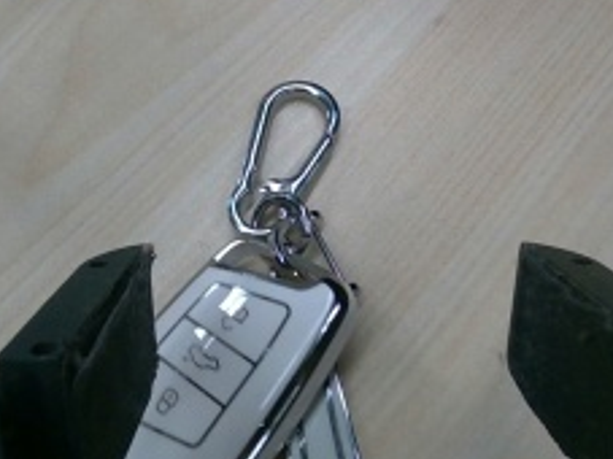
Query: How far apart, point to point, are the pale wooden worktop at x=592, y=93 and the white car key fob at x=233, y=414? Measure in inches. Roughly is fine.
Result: 5 inches
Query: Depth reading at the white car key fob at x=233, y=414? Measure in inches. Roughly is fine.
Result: 5 inches
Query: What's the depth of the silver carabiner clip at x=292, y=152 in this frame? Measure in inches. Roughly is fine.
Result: 6 inches
